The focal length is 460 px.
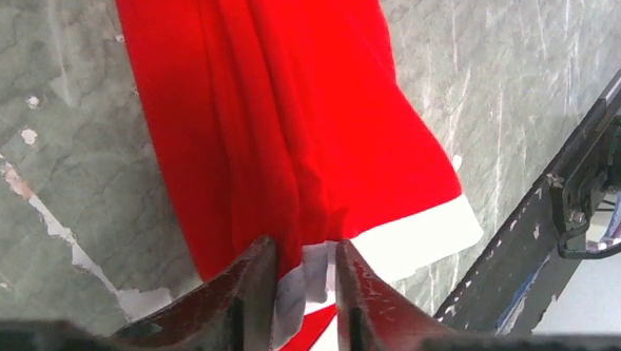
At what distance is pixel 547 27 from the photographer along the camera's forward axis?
0.298 m

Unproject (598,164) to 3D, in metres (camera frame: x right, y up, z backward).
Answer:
(0.243, 0.009, -0.376)

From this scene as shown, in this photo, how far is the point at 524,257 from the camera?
330mm

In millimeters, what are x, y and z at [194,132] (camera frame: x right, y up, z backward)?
(-36, 13, -143)

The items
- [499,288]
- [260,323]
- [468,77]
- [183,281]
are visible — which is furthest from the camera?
[499,288]

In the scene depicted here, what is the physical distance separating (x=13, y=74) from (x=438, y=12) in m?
0.180

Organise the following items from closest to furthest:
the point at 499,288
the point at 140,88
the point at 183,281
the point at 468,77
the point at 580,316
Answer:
the point at 140,88
the point at 183,281
the point at 468,77
the point at 499,288
the point at 580,316

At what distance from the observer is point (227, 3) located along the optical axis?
135 mm

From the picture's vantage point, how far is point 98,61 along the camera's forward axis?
0.128 m

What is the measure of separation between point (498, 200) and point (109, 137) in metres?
0.242

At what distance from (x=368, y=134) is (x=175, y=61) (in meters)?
0.068

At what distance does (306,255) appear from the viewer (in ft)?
0.490

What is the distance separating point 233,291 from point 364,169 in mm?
79

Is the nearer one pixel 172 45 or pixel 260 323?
pixel 260 323

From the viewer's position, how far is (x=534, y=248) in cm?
33.8

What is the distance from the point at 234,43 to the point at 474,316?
9.58 inches

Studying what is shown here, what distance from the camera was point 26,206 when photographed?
121 mm

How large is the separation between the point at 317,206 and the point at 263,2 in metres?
0.064

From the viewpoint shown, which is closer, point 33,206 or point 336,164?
point 33,206

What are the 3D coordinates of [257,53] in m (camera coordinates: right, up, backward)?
(-0.016, 0.037, -0.138)

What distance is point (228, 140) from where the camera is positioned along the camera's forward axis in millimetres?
146

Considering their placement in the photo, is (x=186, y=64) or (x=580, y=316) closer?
(x=186, y=64)

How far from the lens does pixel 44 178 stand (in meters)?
0.123
